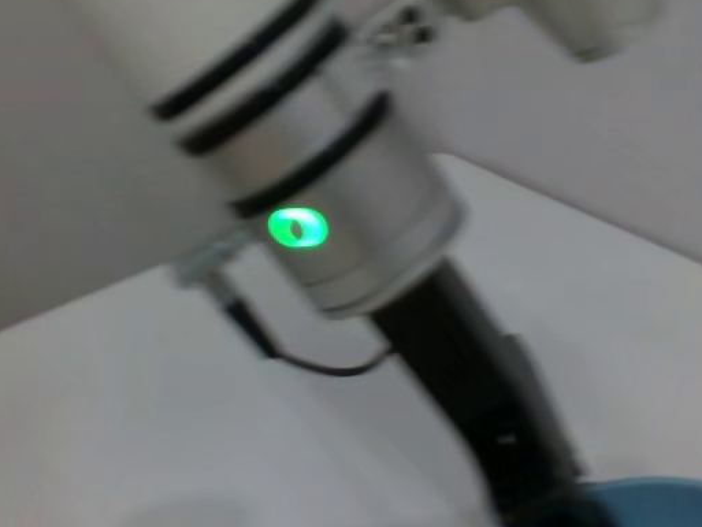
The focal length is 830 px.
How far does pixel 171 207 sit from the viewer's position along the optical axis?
0.890 metres

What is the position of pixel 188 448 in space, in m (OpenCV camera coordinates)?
(-0.098, 0.111, 0.496)

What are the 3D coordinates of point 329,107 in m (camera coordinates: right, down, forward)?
(-0.006, -0.043, 0.229)

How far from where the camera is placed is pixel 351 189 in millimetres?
234

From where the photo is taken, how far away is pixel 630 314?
516 millimetres

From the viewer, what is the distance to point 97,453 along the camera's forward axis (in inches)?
20.12

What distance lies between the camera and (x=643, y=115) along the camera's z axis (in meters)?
0.532

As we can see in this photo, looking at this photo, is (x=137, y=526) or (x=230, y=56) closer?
(x=230, y=56)

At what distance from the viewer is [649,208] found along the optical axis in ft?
1.862

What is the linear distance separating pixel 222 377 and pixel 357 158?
1.135ft

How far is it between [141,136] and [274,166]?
64.3 cm

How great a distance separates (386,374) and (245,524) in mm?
130

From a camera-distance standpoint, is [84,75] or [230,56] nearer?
[230,56]

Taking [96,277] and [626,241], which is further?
[96,277]

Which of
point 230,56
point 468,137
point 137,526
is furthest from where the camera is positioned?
point 468,137

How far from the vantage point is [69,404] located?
563 mm

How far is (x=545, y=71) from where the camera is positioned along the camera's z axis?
0.594 meters

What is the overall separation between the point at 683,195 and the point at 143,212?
56.4cm

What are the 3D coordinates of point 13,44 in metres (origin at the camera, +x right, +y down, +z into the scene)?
(-0.309, -0.200, 0.772)

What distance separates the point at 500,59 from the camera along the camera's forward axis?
0.630 m

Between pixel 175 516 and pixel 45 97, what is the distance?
1.653 feet

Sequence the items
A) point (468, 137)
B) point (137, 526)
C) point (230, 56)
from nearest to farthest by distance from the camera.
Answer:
1. point (230, 56)
2. point (137, 526)
3. point (468, 137)

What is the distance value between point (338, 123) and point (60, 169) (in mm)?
696
